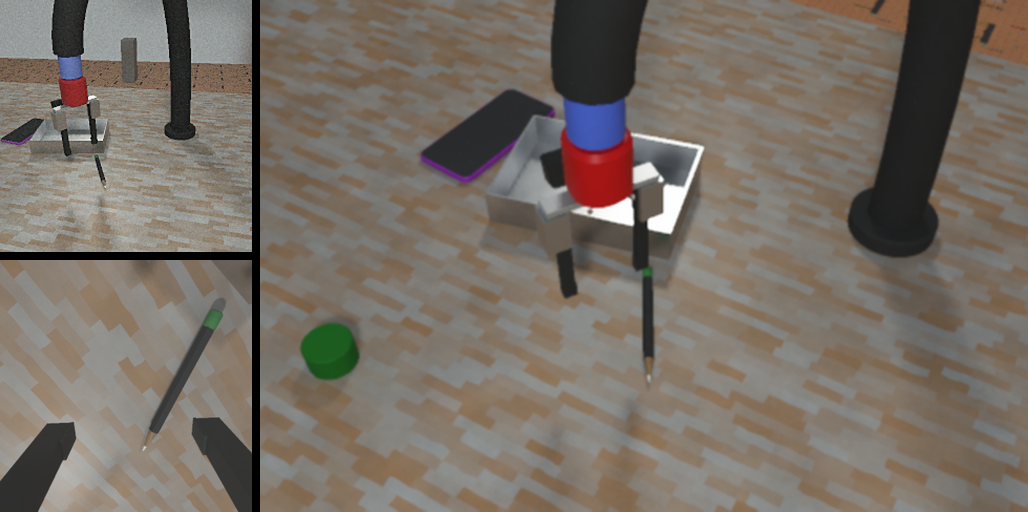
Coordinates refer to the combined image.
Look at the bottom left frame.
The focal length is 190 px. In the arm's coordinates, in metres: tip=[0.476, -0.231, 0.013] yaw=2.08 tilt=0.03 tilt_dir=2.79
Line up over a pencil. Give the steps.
Pencil: pixel (184, 373)
Spot straight below the gripper: (130, 381)
Error right in the picture ≈ 0.043 m
Error up in the picture ≈ 0.008 m
Picture right, in the arm's axes = (cos(yaw), sin(yaw)) = (cos(2.08), sin(2.08)) = (-0.487, 0.873)
Picture up, in the arm's axes = (-sin(yaw), cos(yaw)) = (-0.873, -0.487)
Move = error right × picture right + error up × picture up = 0.043 × (-0.487, 0.873) + 0.008 × (-0.873, -0.487) = (-0.028, 0.034) m
Target = tip + move = (0.476, -0.231) + (-0.028, 0.034) = (0.448, -0.197) m
Distance to move = √((-0.028)² + 0.034²) = 0.044 m
Lined up to begin with (within 0.02 m)? 0.044 ≥ 0.02, so no
